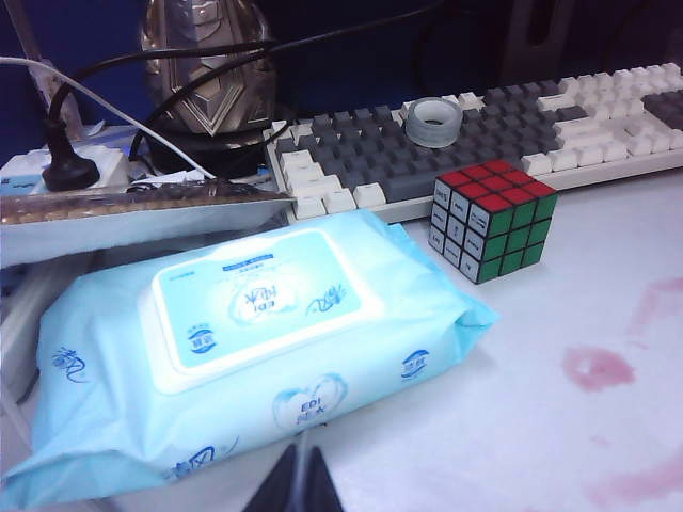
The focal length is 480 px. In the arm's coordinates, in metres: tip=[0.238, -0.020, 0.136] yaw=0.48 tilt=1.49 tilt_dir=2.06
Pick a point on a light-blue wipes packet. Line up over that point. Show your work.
Light-blue wipes packet: pixel (251, 346)
Going straight down, the gripper lands: below the picture
Gap right in the picture ≈ -0.041 m
Gap up in the picture ≈ 0.100 m
Picture right, in the arm's axes = (cos(yaw), sin(yaw)) = (cos(0.48), sin(0.48)) = (0.887, 0.462)
Picture up, in the arm's axes = (-sin(yaw), cos(yaw)) = (-0.462, 0.887)
Move = gap right · picture right + gap up · picture up = -0.041 · (0.887, 0.462) + 0.100 · (-0.462, 0.887) = (-0.083, 0.070) m
Target = tip + move = (0.238, -0.020) + (-0.083, 0.070) = (0.155, 0.050) m
Length of the move = √((-0.083)² + 0.070²) = 0.109 m
Lined up before the move (within 0.02 m)? 0.109 ≥ 0.02, so no
